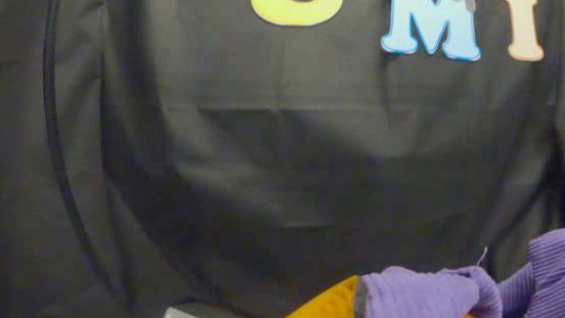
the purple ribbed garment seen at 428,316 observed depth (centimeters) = 8.9
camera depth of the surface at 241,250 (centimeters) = 96.5
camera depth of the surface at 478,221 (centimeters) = 81.9
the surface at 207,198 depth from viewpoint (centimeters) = 94.3
